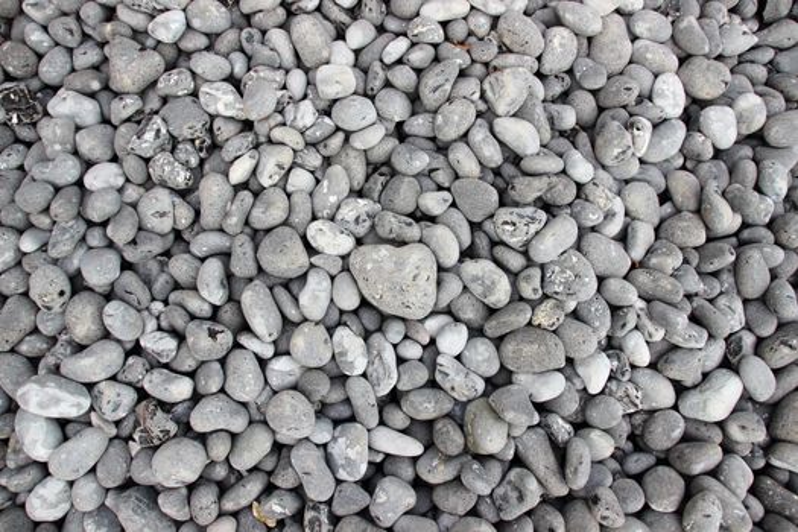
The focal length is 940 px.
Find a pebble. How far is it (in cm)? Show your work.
Position in the image: (397, 278)
Edges: (351, 256), (433, 297)
Size in the image = √((433 - 351)² + (297 - 256)²) = 92 px
True size ≈ 8.5 cm
Depth = focal length × true size / size in the image = 940 × 8.5 / 92 = 86.8 cm
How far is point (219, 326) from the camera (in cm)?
87.1
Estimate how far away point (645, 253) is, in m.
0.942
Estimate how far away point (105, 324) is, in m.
0.873
